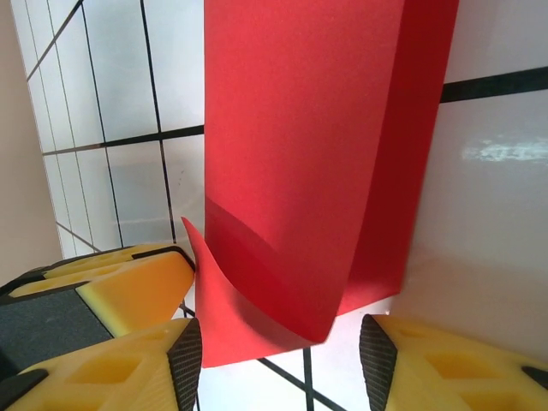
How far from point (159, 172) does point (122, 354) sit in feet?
0.440

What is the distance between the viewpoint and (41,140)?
1.529 feet

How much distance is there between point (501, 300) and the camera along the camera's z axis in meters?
0.072

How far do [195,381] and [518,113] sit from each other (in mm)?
96

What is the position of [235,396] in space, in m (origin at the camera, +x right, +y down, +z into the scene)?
(-0.019, 0.097, 0.173)

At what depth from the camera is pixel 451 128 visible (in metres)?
0.073

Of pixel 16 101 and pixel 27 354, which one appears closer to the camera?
pixel 27 354

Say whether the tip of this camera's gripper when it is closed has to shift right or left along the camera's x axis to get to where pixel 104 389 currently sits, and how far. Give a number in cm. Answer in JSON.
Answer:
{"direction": "left", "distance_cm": 3.2}

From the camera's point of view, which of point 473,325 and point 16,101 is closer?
point 473,325

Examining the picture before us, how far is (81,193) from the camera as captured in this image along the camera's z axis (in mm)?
342

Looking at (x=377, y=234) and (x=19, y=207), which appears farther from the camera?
(x=19, y=207)

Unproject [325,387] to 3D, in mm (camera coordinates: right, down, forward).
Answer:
(19, 63, 120)

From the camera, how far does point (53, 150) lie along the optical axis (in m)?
0.411

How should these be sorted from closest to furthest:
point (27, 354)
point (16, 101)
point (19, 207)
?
point (27, 354) < point (16, 101) < point (19, 207)

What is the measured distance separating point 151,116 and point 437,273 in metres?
0.162

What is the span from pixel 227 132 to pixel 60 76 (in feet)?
0.964

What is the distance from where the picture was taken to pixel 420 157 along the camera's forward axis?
0.254 ft

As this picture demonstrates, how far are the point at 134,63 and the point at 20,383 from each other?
0.174 meters

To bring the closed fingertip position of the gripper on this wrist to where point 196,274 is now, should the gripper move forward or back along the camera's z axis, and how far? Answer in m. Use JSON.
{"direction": "forward", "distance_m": 0.056}

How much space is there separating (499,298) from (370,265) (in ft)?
0.092

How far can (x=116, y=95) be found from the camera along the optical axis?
0.713ft

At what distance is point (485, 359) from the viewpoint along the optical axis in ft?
0.214

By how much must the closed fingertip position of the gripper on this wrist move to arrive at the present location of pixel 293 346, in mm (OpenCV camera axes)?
(4, 8, 12)

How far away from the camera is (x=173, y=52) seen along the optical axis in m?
0.155

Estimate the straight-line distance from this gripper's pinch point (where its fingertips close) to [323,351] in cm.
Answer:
3.2

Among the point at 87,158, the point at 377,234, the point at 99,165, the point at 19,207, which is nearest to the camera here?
the point at 377,234

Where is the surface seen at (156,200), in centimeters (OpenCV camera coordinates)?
(-7.0, -0.5, 20.1)
